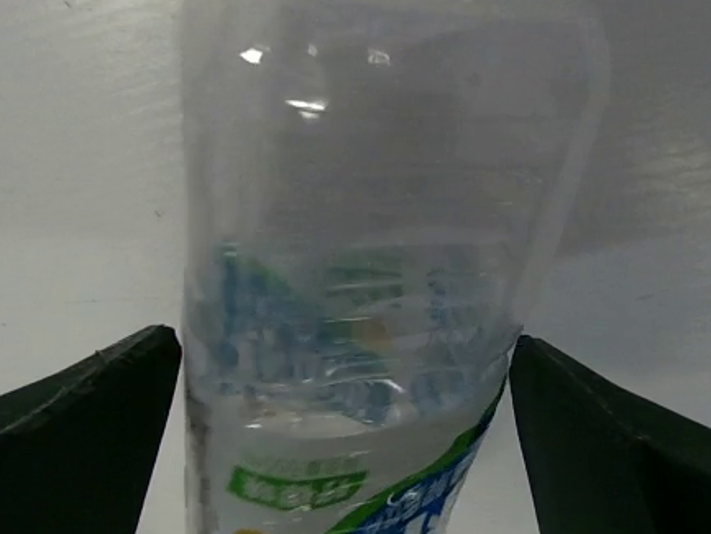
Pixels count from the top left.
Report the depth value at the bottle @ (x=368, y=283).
13 cm

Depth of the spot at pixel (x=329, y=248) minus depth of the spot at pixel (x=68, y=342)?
-4 cm

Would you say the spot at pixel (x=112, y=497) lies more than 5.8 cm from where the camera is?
yep

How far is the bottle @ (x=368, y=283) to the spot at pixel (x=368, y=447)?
3 cm

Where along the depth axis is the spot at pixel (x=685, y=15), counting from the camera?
13 cm

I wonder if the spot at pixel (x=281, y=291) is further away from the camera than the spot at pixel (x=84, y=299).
nope

